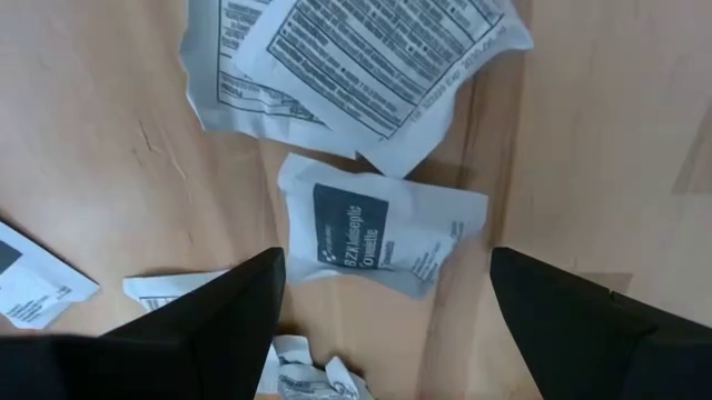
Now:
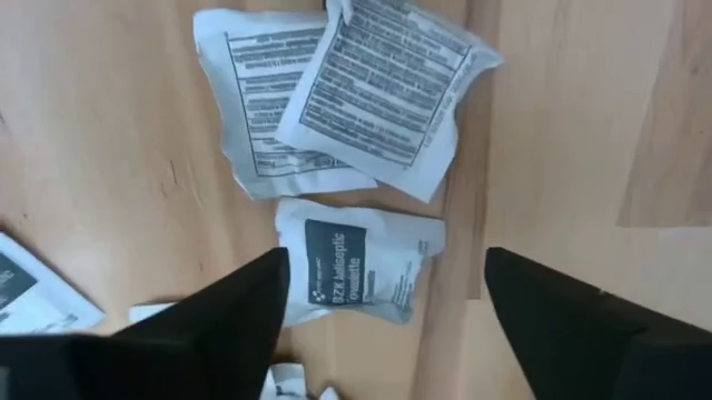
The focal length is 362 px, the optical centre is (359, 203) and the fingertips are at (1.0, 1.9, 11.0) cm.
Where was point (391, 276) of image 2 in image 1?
[413, 251]
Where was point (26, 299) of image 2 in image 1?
[14, 272]
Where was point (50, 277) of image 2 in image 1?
[34, 249]
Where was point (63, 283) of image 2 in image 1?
[49, 255]
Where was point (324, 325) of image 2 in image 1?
[331, 292]
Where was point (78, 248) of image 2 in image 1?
[56, 218]
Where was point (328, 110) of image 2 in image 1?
[306, 45]
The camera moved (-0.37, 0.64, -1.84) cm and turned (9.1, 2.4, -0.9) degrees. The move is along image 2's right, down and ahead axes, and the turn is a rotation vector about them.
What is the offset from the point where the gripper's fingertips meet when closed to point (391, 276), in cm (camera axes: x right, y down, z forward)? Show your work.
In image 1: (413, 251)
Lens distortion: small
Without the rotation = (413, 251) rotated by (-9.1, -2.4, 0.9) degrees = (398, 312)
Shift in y = 312 - 276 = 36 px
Pixels from centre = 312 - 203 = 109 px
Depth = (focal length * move down - pixels from centre * move ahead) / shift = (362 * 0.64 - 109 * (-1.84)) / 36 = (231.68 - (-200.56)) / 36 = 432.24 / 36 = 12.0 cm
Right of the camera = (x - centre x) * depth / focal length = (391 - 359) * 12.0 / 362 = 1.1 cm
Down from the camera = (y - centre y) * depth / focal length = (276 - 203) * 12.0 / 362 = 2.4 cm
From the fingertips = (right, down, depth) - fingertips = (1.1, 2.4, 12.0) - (1.0, 1.9, 11.0) = (0.1, 0.5, 1.0) cm
If I closed now, would that point be between the fingertips? maybe
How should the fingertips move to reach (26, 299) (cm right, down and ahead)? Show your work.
In image 1: (14, 272)
Lens distortion: small
Without the rotation = (14, 272) rotated by (-9.1, -2.4, 0.9) degrees = (-34, 332)
Shift in x = -34 - 26 = -60 px
Pixels from centre = -34 - 359 = -393 px
Depth = (focal length * move right - pixels from centre * move ahead) / shift = (362 * (-0.37) - (-393) * (-1.84)) / (-60) = (-133.94 - 723.12) / (-60) = -857.06 / (-60) = 14.3 cm
Right of the camera: about -13.3 cm
Down from the camera: about 3.9 cm
From the fingertips = (right, down, depth) - fingertips = (-13.3, 3.9, 14.3) - (1.0, 1.9, 11.0) = (-14.3, 2.0, 3.3) cm
If I closed now, would that point be between the fingertips? no
